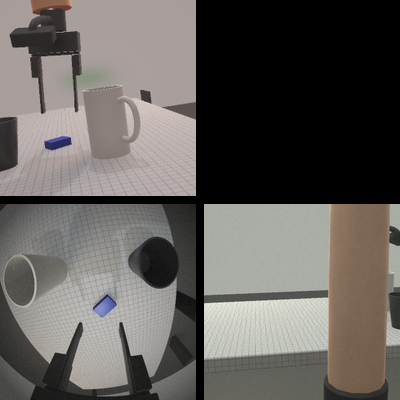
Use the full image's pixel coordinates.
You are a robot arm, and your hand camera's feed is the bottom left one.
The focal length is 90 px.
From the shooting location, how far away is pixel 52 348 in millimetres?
288

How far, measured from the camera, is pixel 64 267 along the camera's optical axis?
0.564ft

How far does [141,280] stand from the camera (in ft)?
0.65

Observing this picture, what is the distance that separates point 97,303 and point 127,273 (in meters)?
0.10

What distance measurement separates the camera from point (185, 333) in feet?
4.04

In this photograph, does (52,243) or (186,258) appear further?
(186,258)

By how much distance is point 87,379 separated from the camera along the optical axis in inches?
15.51

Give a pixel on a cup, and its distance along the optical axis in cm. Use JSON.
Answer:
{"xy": [155, 262], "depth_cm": 15.8}

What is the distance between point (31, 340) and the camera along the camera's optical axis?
11.00 inches

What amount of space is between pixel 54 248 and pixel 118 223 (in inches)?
5.82

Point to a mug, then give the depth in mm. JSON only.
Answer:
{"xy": [24, 278], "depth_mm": 131}

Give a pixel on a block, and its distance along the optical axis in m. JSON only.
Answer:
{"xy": [104, 306], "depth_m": 0.205}

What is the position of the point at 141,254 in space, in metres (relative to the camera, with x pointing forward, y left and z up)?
(0.170, -0.093, 0.105)

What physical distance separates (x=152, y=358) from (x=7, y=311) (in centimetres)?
188.5

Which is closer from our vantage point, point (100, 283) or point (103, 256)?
point (103, 256)

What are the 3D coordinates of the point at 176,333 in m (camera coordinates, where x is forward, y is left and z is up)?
(1.202, -1.396, -0.579)

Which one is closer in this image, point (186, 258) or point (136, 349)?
point (136, 349)

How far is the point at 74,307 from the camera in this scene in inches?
8.82

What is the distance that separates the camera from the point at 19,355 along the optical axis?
4.989 feet

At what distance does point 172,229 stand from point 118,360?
1.36m
